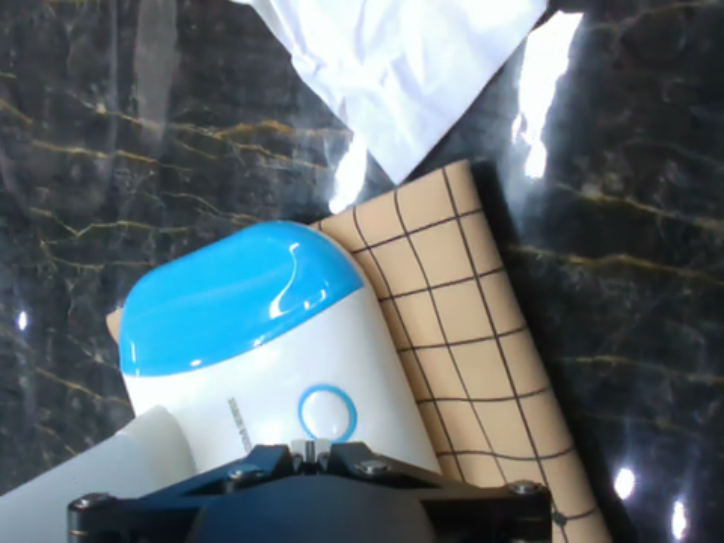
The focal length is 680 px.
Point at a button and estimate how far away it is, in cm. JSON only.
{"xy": [328, 414], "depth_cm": 28.2}
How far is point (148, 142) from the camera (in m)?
0.354
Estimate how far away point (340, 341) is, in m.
0.279
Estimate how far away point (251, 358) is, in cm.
29.6
